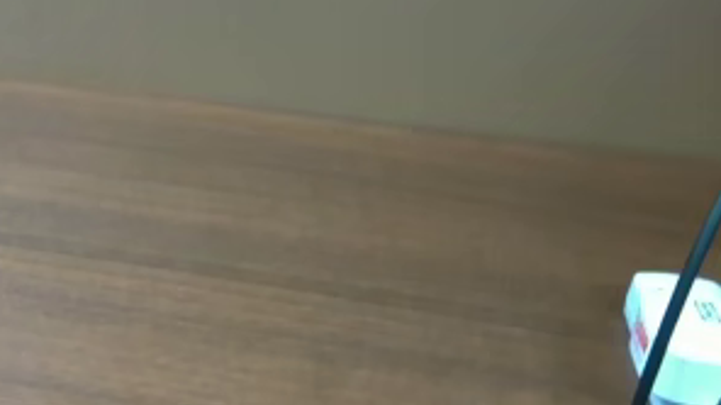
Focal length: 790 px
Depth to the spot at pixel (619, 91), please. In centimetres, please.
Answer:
about 61.4 cm
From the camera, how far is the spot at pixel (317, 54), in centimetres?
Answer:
about 61.9 cm
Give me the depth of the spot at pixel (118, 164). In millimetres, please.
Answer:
about 539 mm
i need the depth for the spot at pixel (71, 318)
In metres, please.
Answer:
about 0.397 m
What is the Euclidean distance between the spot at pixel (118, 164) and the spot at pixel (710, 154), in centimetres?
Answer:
about 45.3 cm
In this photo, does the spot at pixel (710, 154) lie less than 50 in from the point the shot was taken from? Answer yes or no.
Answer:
yes
